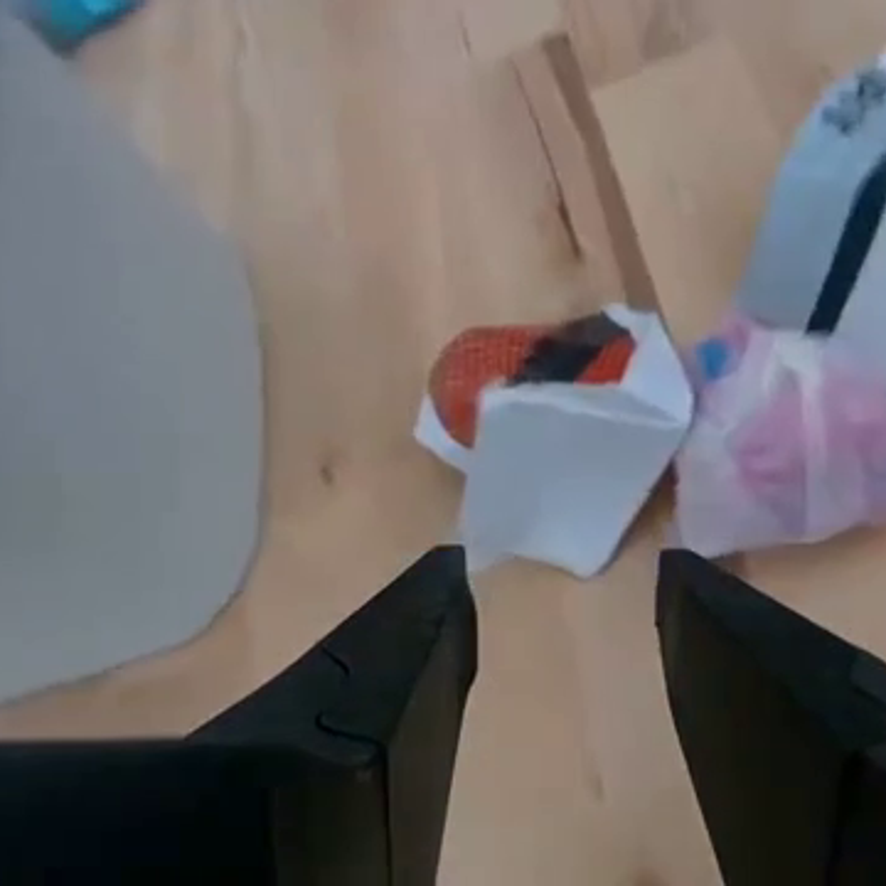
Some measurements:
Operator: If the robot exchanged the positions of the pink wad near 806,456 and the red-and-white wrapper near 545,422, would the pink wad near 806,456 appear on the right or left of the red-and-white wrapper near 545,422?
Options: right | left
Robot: left
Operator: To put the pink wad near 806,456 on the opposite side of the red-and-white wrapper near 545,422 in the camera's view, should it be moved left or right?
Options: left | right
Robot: left
